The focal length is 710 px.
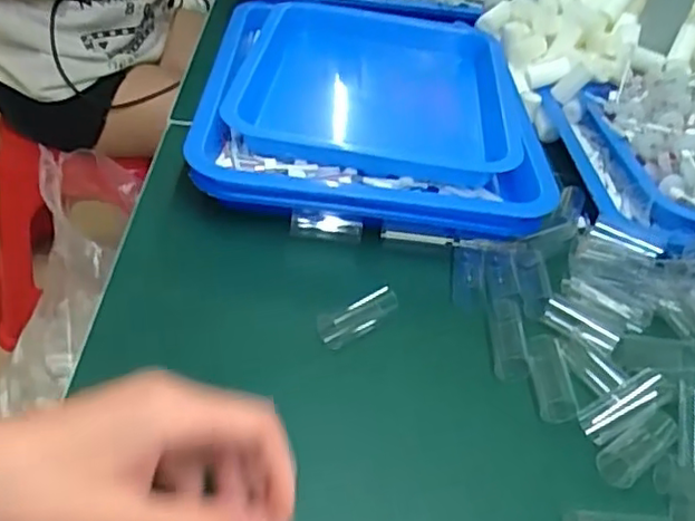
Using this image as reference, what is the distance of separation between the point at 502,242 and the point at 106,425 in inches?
12.51

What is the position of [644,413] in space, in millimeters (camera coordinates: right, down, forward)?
(165, 85, 393)

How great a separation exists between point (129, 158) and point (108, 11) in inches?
8.30

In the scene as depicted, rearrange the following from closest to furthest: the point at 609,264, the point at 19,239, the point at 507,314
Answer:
1. the point at 507,314
2. the point at 609,264
3. the point at 19,239

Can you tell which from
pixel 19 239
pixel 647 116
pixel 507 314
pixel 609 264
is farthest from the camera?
pixel 19 239

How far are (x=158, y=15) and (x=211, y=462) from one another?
99.4 cm

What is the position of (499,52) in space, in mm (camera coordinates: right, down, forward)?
(150, -205, 694)

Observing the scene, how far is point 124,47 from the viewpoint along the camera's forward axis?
1.05 metres

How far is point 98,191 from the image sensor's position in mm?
1121

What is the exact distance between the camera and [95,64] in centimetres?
101.1

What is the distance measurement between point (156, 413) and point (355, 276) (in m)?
0.20

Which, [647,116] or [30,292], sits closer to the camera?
[647,116]

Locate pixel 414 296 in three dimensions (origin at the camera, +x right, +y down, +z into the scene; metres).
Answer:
(0.043, 0.023, 0.449)

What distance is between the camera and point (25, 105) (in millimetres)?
1016

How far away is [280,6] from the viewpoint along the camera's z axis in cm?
71.2

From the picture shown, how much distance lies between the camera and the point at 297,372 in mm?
415

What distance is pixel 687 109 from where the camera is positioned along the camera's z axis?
1.940 feet

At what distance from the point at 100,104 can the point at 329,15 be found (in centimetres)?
44.2

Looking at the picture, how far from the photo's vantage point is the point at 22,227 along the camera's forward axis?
117.0 centimetres

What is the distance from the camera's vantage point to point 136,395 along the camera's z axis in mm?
279

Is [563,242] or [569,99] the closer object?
[563,242]

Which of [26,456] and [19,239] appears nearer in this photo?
[26,456]

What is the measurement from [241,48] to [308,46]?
67mm
